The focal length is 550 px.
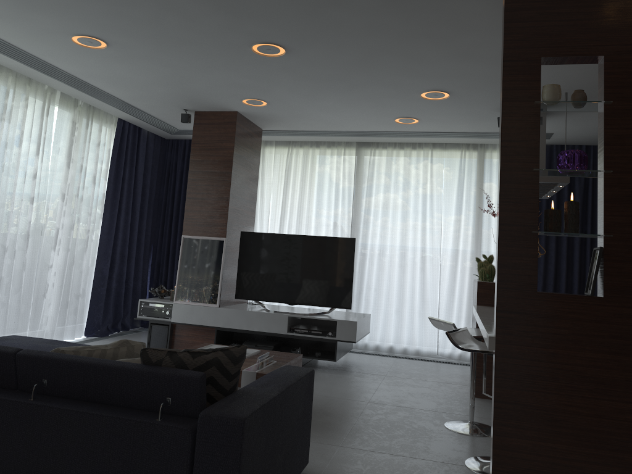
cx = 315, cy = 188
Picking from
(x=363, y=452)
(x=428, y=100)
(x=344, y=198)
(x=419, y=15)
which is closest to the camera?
(x=363, y=452)

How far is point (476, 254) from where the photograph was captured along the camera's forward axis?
20.9ft

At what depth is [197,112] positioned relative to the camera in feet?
19.4

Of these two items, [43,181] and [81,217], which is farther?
[81,217]

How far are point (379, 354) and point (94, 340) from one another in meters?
3.20

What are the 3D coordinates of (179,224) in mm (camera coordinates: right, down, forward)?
(-1819, 481, 7288)

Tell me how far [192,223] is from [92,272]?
4.78 feet

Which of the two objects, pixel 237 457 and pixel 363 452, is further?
pixel 363 452

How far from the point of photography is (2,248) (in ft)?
16.1

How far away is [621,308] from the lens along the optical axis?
2.40 meters

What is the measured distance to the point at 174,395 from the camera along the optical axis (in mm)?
2025

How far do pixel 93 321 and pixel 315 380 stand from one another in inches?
115

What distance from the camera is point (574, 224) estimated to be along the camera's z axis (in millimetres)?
2504

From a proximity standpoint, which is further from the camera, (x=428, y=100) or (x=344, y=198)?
(x=344, y=198)

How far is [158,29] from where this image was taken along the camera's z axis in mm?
3769

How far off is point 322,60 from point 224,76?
99 cm

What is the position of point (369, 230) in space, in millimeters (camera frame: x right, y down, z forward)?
(664, 525, 6783)

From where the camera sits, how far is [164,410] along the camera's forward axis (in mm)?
2044

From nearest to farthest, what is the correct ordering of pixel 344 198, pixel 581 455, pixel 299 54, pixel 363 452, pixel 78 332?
1. pixel 581 455
2. pixel 363 452
3. pixel 299 54
4. pixel 78 332
5. pixel 344 198

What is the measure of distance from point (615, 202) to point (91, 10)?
10.7 ft

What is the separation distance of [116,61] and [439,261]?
4.17 meters

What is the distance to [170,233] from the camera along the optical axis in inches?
289

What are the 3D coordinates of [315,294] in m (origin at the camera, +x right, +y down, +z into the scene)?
(0.00, 1.07, 5.46)
